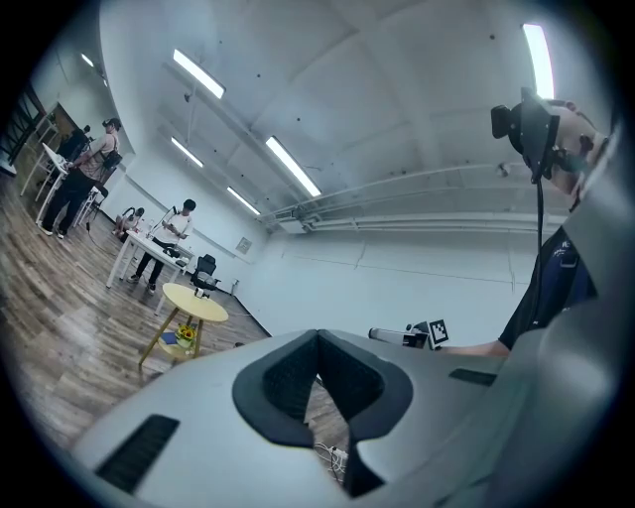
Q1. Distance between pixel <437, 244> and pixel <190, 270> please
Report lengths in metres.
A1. 7.02

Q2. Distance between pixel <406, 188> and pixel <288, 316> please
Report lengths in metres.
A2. 3.82

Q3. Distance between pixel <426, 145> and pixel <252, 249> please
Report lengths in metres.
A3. 6.44

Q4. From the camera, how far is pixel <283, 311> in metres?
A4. 3.48

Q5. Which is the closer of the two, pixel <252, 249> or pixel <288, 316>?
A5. pixel <288, 316>

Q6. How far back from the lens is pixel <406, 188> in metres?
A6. 2.70

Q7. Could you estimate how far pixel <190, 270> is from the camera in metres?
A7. 4.33

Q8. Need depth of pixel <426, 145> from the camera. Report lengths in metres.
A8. 1.89

